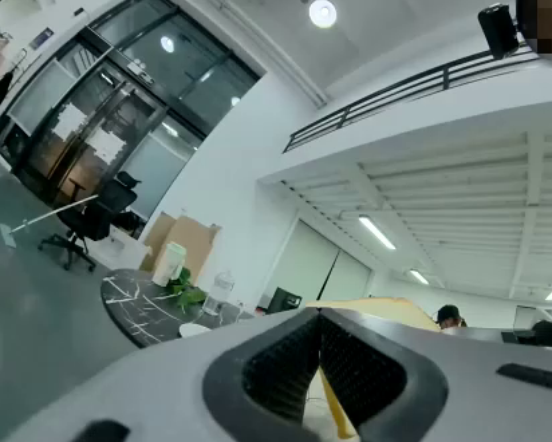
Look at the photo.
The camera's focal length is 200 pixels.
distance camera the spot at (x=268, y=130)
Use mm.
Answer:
About 3975 mm
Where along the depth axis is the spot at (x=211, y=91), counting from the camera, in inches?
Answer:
About 144.2 in
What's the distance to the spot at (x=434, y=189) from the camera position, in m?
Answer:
About 2.048 m
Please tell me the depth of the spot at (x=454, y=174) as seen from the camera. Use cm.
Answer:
About 167.5 cm
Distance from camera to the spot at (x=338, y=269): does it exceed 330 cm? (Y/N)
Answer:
Y
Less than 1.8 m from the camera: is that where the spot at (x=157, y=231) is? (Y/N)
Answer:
N
